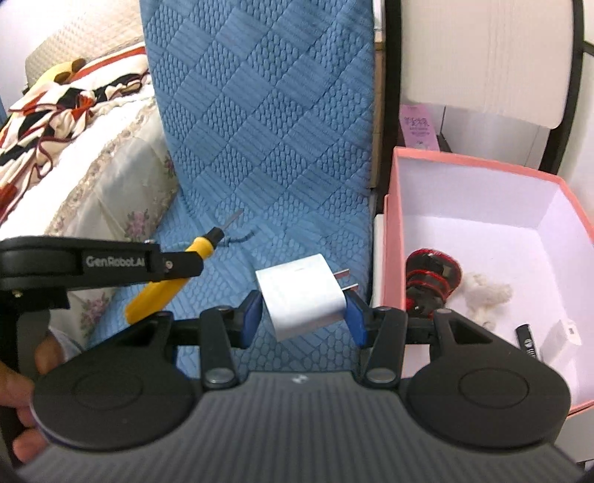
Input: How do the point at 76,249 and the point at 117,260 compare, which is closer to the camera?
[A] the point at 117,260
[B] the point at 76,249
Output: B
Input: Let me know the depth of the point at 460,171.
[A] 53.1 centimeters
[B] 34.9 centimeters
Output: B
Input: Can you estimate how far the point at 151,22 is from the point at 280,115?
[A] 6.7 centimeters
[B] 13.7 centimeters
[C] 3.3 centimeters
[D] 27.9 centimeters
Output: D
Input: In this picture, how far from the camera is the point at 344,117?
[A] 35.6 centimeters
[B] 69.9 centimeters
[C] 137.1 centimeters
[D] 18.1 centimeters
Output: A
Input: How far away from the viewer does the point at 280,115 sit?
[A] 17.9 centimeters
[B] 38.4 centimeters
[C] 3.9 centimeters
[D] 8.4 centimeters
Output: B
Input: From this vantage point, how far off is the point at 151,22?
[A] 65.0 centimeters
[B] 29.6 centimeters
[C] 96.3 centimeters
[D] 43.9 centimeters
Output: B
